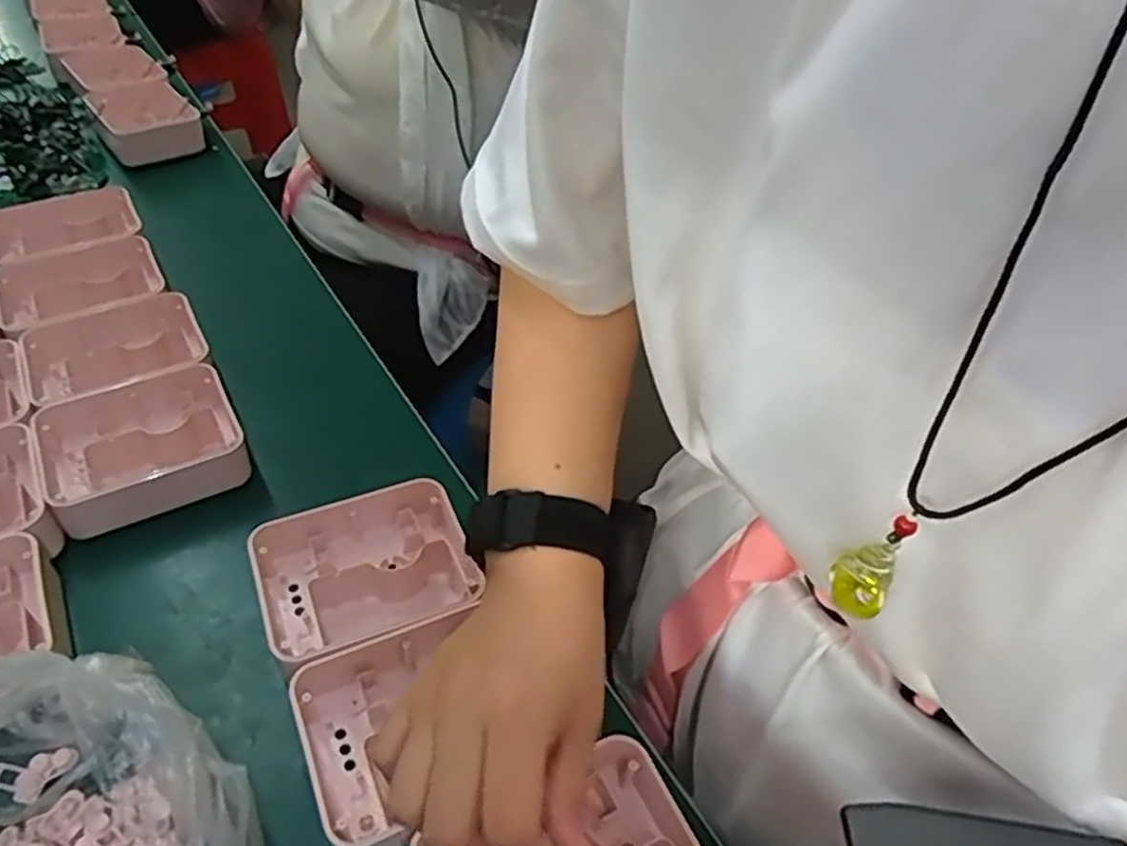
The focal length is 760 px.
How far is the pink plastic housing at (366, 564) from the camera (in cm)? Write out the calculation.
Edges: (259, 605), (461, 525)
Real size ≈ 13.6 cm
Size in the image = √((461 - 259)² + (605 - 525)²) = 217 px
Depth = focal length · real size / size in the image = 760 · 13.6 / 217 = 47.6 cm
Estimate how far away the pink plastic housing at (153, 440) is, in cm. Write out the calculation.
Edges: (43, 488), (239, 423)
Real size ≈ 14.6 cm
Size in the image = √((239 - 43)² + (488 - 423)²) = 206 px
Depth = focal length · real size / size in the image = 760 · 14.6 / 206 = 53.9 cm
